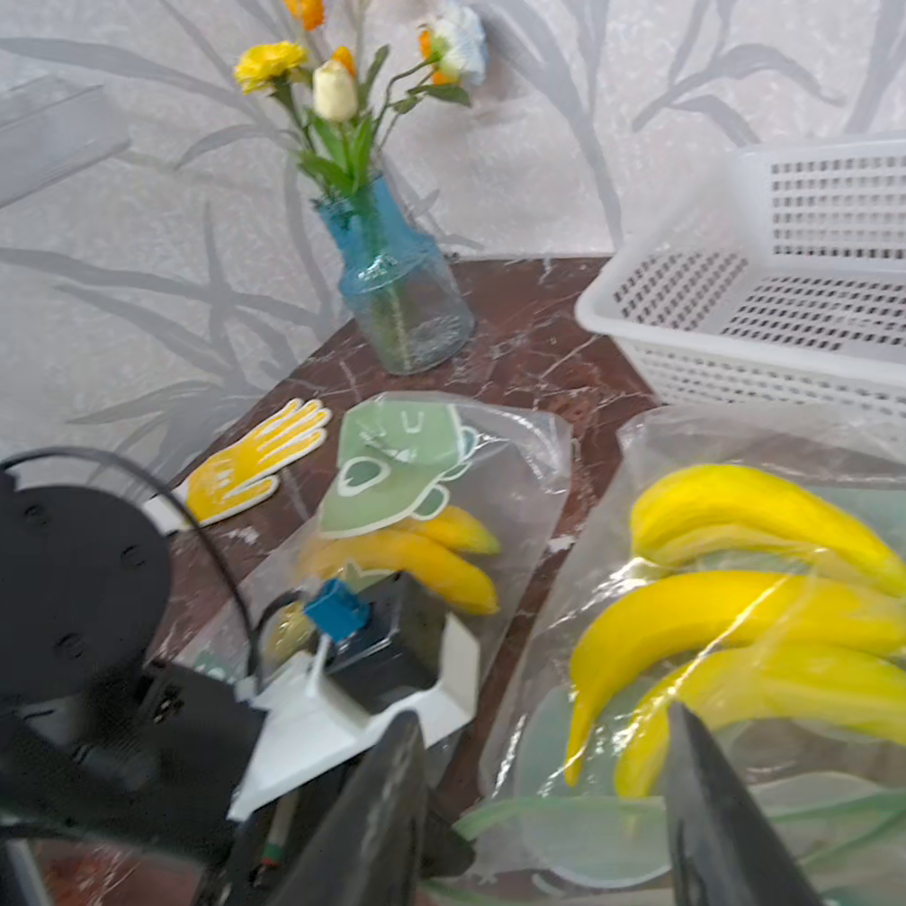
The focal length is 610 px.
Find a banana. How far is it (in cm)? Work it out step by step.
Position in the image: (713, 495)
Edges: (633, 507), (880, 540)
Span in pixels = √((880 - 633)² + (540 - 507)²) = 249 px
True span ≈ 13.0 cm
Distance = focal length · true span / span in pixels = 610 · 13.0 / 249 = 31.8 cm
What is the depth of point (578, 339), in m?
0.633
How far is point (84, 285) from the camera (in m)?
0.699
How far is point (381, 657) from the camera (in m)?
0.194
